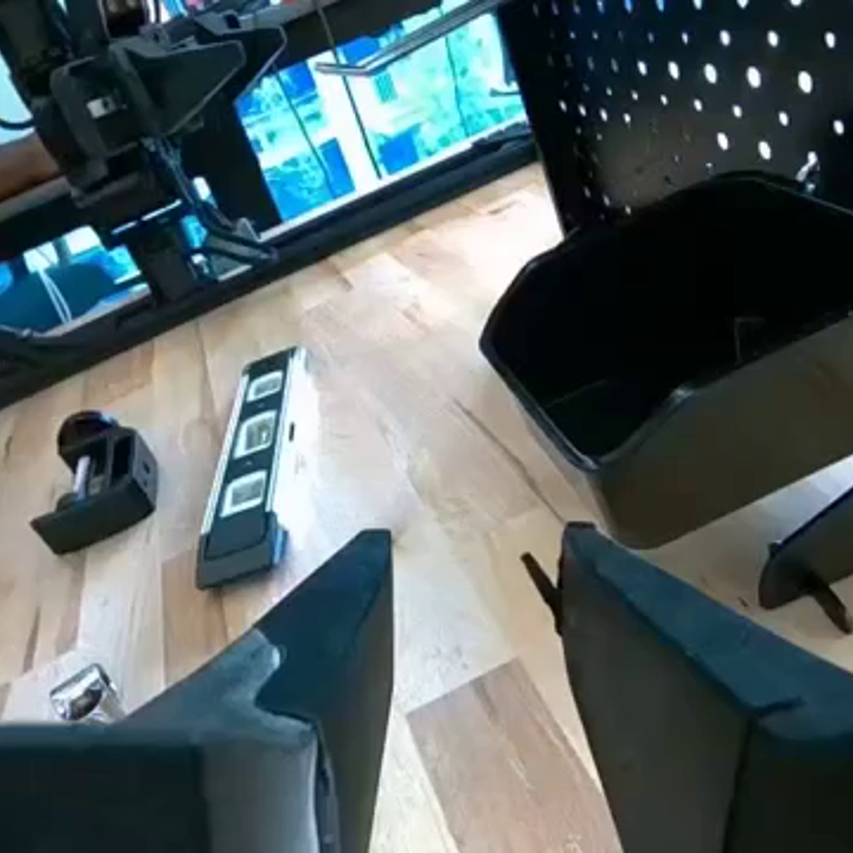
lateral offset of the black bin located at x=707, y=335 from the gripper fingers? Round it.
Right: 10 centimetres.
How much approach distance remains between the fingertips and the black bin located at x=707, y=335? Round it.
Around 18 centimetres.
